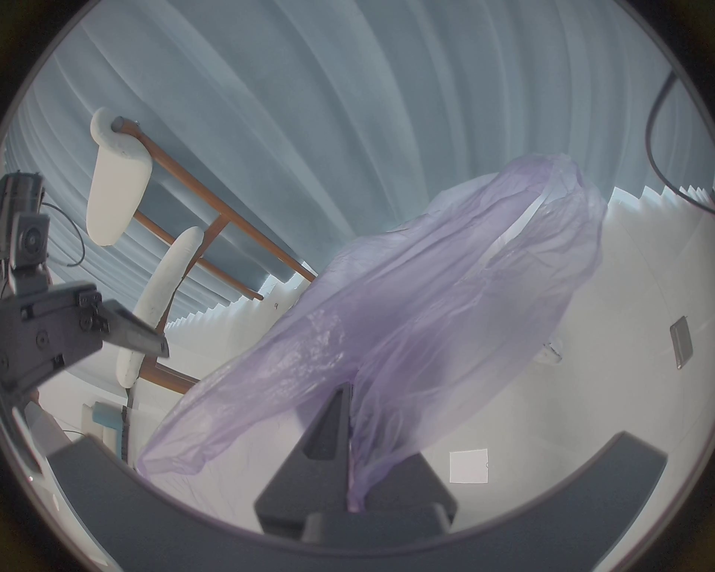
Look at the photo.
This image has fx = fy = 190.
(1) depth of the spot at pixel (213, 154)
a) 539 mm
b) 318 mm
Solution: b)
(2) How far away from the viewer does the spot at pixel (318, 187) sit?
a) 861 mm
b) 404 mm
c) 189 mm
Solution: b)
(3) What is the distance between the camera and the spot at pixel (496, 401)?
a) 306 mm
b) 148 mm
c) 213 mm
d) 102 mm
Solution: a)
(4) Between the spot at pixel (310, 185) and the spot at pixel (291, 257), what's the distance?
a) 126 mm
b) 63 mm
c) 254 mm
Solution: c)
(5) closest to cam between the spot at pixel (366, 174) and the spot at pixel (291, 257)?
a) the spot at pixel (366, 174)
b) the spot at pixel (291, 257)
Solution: a)
